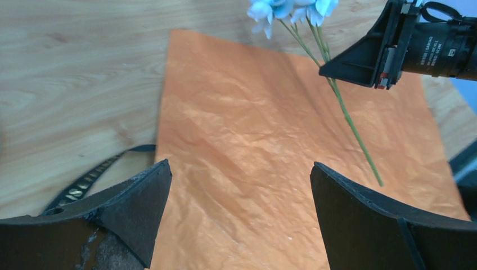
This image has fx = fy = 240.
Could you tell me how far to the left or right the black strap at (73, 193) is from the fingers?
left by 20 cm
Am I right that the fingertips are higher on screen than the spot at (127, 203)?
yep
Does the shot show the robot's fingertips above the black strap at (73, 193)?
yep
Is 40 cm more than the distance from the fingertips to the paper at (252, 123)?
yep
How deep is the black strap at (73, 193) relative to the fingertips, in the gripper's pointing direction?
4 cm
